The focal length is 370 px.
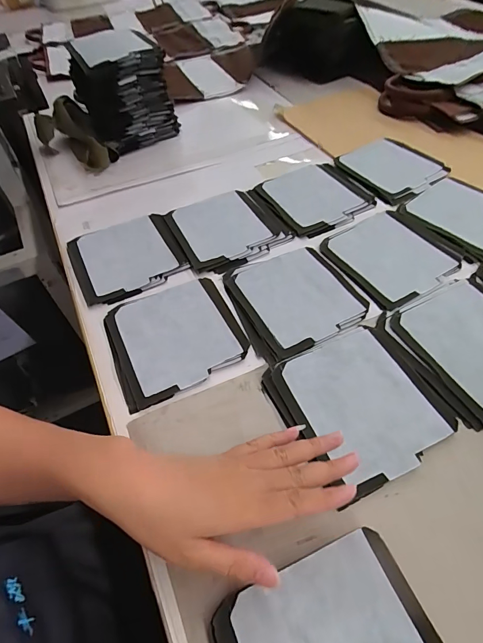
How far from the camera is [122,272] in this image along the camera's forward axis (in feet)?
1.516

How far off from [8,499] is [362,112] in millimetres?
787

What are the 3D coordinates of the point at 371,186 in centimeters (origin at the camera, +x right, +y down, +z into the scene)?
(19.7, -20.4, 56.3)

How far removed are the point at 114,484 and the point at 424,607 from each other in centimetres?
22.6

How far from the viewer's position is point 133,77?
578 millimetres

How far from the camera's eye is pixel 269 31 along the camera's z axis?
80.9cm

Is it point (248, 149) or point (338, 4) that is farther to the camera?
point (338, 4)

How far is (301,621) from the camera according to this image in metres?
0.243

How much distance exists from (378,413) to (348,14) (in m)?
0.846

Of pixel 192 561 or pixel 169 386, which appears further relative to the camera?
pixel 169 386

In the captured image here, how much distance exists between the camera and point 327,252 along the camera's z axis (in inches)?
18.99

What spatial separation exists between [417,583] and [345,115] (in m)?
0.733

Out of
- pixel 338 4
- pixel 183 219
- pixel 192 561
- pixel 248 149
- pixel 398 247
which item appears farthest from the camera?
pixel 338 4

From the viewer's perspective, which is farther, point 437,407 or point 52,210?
point 52,210

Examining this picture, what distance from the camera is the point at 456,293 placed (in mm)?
421

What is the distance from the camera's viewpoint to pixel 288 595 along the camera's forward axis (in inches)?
9.89

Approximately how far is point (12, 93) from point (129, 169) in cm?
19.4

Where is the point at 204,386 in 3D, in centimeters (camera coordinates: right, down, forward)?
(-3.7, 6.5, 36.9)

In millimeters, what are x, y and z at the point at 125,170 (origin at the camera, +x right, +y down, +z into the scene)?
(-195, -254, 627)

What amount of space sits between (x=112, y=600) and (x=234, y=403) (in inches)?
8.81

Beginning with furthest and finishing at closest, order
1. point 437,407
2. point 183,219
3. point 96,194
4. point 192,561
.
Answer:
point 96,194 → point 183,219 → point 437,407 → point 192,561

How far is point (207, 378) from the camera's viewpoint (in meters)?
0.372

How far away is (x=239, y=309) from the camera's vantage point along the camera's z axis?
1.422 feet
